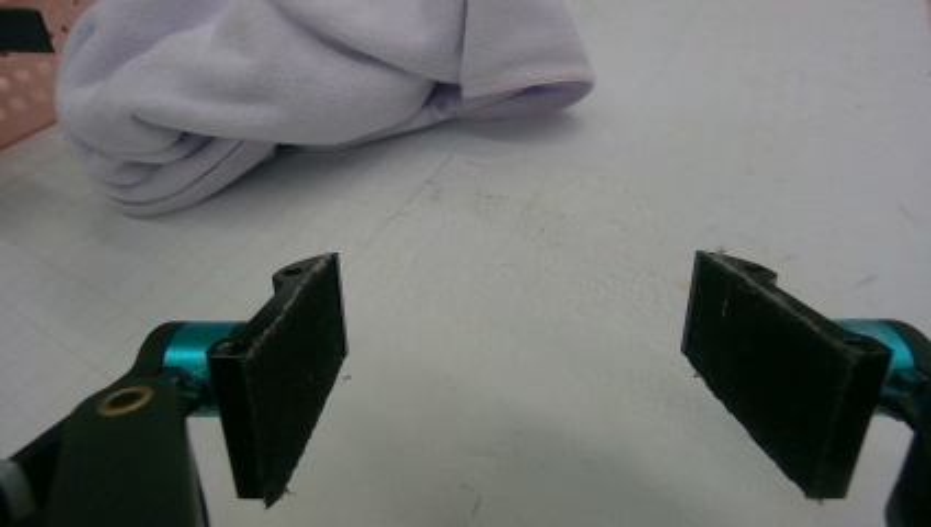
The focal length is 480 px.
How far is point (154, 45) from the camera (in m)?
0.219
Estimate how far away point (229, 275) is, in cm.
20.5
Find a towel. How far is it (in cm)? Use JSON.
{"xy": [203, 82], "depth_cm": 20.9}
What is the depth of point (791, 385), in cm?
7.1
